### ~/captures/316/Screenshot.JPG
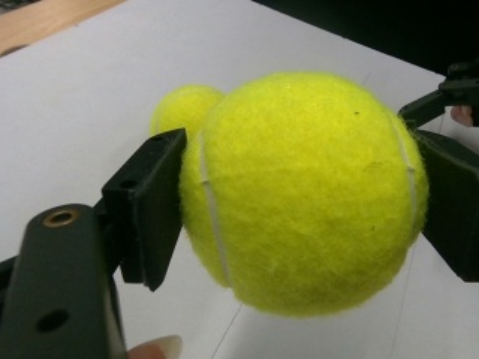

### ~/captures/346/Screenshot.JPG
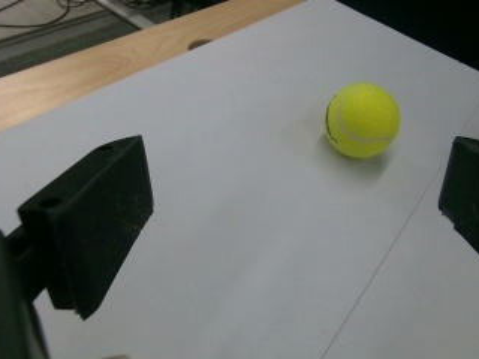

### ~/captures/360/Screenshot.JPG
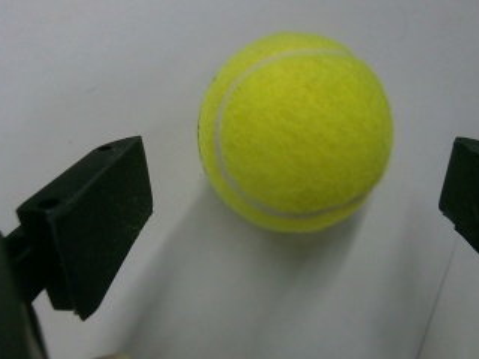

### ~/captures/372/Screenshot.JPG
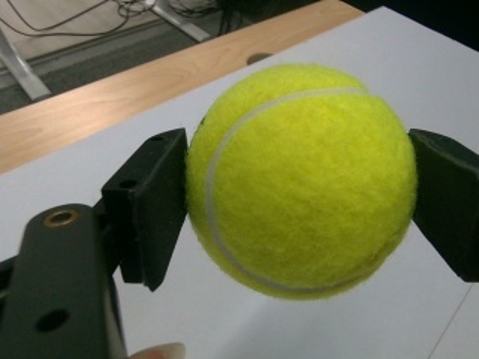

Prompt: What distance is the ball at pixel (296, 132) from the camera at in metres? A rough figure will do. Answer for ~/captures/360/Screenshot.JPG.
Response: 0.08 m

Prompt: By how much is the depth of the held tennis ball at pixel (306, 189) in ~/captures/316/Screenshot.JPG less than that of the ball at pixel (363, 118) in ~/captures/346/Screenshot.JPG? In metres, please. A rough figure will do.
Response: 0.19 m

